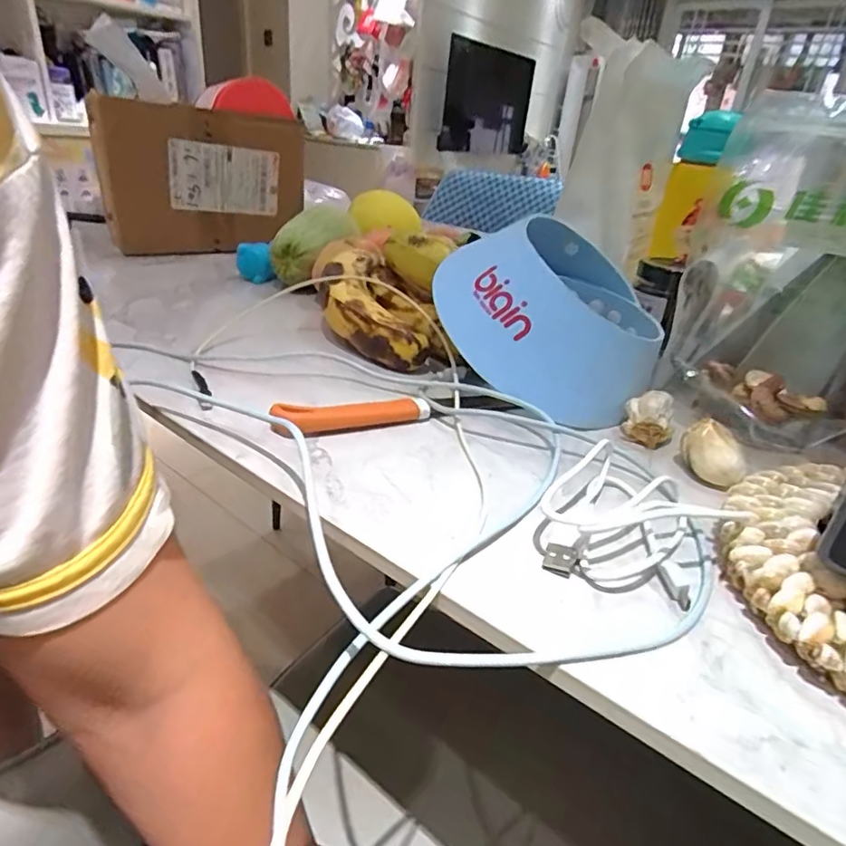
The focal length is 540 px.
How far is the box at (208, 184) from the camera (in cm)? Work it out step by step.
Opposite edges: (96, 171), (304, 171)
Actual size ≈ 25.4 cm
Size in pixels = 304 − 96 = 208 px
Distance = focal length × actual size ÷ size in pixels = 540 × 25.4 ÷ 208 = 65.9 cm
